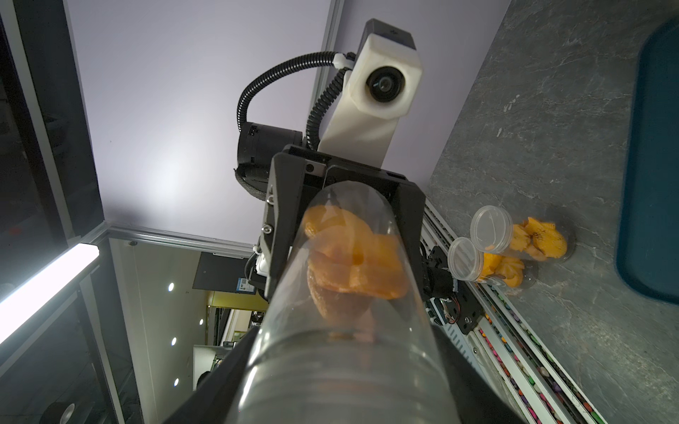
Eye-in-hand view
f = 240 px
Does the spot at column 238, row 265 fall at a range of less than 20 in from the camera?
no

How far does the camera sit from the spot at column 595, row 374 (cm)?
about 29.5 cm

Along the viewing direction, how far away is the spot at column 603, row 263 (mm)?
about 304 mm

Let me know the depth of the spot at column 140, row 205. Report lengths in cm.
about 69.9 cm

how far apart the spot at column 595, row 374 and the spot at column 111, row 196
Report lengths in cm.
about 107.1 cm

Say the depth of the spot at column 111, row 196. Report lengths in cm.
about 68.2 cm

